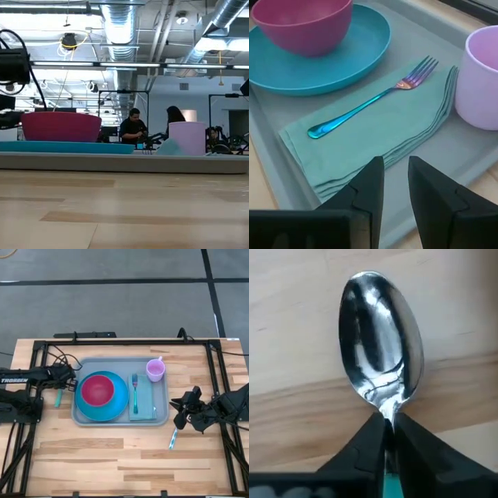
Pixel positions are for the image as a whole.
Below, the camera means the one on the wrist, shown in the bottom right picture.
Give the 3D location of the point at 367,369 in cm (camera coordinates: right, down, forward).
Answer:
(-0.3, -0.2, 11.0)

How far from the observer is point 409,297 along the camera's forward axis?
0.408 ft

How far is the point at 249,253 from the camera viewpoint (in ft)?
0.440

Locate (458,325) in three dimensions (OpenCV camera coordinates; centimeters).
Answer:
(4.1, -2.3, 12.1)

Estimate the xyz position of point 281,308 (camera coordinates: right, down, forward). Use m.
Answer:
(-0.048, -0.034, 0.130)

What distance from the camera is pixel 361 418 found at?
121mm

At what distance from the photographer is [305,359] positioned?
0.127 m

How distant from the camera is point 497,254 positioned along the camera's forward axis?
0.121m

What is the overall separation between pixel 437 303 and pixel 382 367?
4.4 centimetres

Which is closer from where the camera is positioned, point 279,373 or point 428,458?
point 428,458

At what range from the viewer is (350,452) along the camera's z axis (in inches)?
2.72

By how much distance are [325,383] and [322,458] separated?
0.038 metres

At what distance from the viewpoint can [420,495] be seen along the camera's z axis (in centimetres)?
6.9

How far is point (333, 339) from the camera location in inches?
4.97

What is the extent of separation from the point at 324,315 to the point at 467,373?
2.98 inches

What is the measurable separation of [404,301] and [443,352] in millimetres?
31

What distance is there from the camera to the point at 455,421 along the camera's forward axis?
11.8cm

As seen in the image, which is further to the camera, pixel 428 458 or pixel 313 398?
pixel 313 398

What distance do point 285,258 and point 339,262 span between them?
29mm

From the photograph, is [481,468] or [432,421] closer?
[481,468]

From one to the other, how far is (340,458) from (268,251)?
120 millimetres
